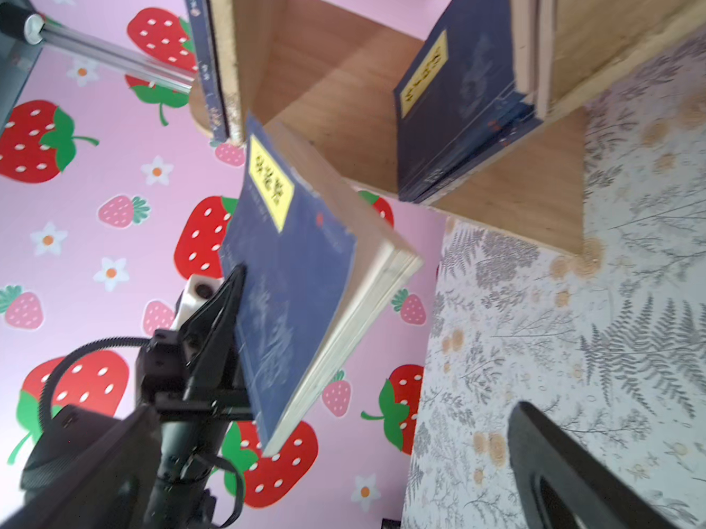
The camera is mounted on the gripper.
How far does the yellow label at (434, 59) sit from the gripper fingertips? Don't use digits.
thirteen inches

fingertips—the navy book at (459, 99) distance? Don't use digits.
ten inches

